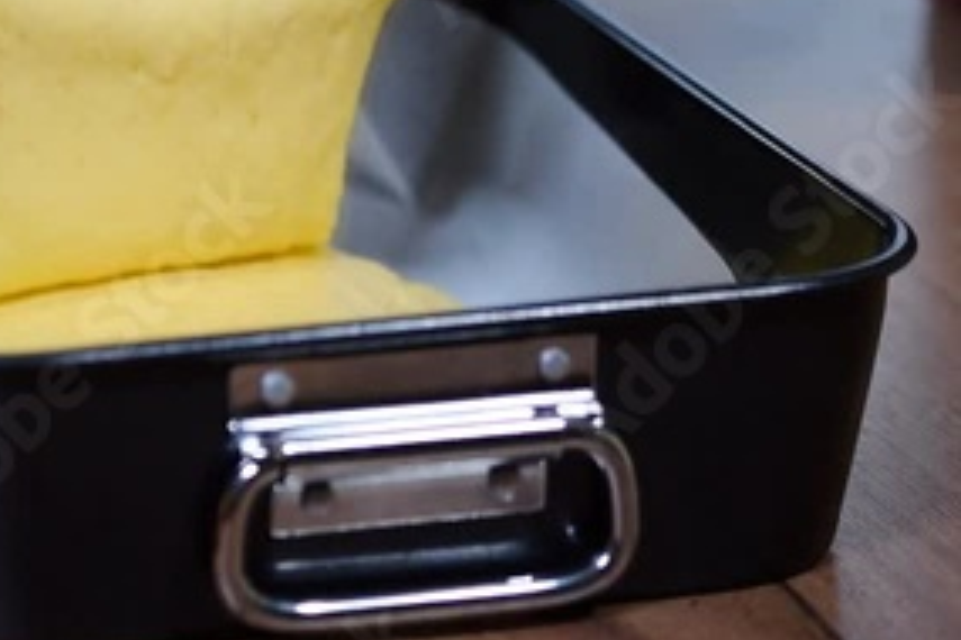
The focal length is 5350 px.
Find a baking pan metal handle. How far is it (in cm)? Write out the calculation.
Location: (423, 510)
Edge pixels: (220, 533), (635, 486)
Apparent size = sqrt((635 - 220)^2 + (533 - 486)^2) = 418 px
Real size: about 9.0 cm
Distance = focal length * real size / apparent size = 5350 * 9.0 / 418 = 115.2 cm
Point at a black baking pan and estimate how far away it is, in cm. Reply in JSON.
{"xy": [274, 439], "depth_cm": 112.8}
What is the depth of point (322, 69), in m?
1.26
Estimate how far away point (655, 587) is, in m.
1.18
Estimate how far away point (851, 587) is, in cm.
119.0
